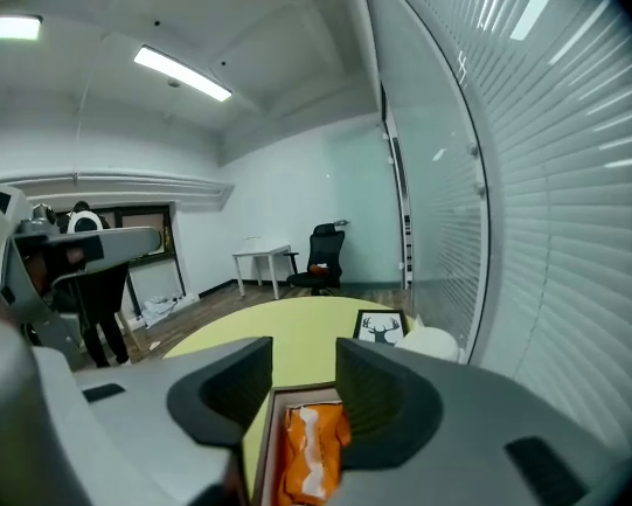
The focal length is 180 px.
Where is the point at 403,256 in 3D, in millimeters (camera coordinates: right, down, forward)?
(1134, 46, 2172)

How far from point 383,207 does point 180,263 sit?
3.258 metres

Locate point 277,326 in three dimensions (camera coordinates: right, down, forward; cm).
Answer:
(-12.7, 24.7, 55.5)

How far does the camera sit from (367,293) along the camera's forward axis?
228.4 centimetres

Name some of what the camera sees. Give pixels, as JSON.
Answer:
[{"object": "orange pack", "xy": [312, 461]}]

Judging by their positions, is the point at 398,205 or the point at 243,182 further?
the point at 243,182

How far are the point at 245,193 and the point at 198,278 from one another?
5.668 ft

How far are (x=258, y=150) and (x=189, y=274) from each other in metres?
2.397

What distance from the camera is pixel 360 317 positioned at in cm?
54.6

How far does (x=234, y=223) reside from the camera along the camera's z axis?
3096mm

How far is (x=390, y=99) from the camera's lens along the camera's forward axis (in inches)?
41.12

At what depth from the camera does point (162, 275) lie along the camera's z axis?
2.272 metres

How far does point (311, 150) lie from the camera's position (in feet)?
7.572

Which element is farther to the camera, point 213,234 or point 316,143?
point 213,234

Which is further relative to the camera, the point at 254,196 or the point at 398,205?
the point at 254,196

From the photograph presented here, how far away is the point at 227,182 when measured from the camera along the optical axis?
9.082ft

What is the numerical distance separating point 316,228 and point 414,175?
1.488 meters

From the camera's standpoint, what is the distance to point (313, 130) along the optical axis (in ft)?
7.327
